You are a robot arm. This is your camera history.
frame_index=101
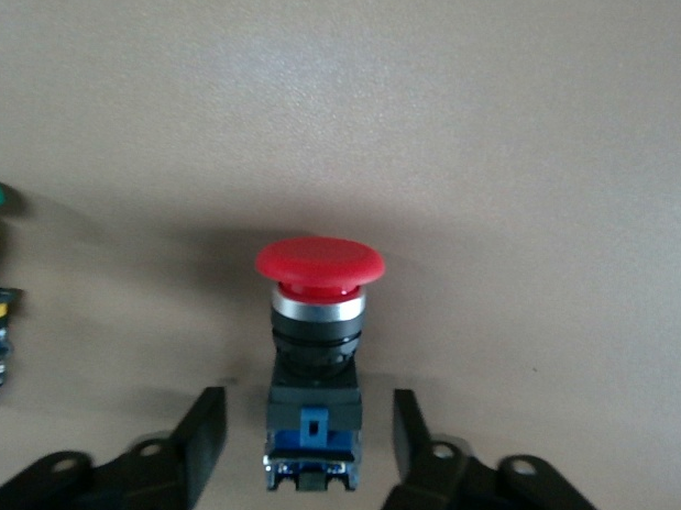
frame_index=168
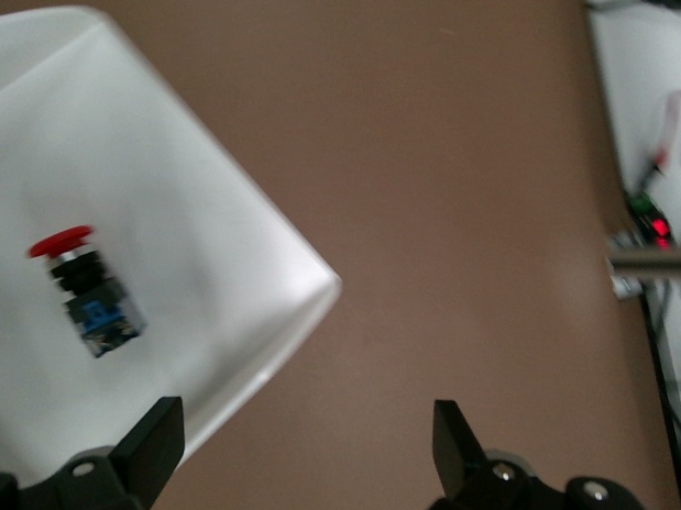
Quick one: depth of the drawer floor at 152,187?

30.8 cm

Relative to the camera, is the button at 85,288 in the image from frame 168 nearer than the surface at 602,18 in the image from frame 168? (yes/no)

Yes

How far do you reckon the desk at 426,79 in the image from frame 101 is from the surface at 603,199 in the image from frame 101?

8.0 cm

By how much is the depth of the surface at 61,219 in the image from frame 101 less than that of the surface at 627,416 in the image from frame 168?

38.8 cm

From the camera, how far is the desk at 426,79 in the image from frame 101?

14.5 cm

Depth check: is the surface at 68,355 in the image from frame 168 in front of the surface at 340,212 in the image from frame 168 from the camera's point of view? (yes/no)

Yes

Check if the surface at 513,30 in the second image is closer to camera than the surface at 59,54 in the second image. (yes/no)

No

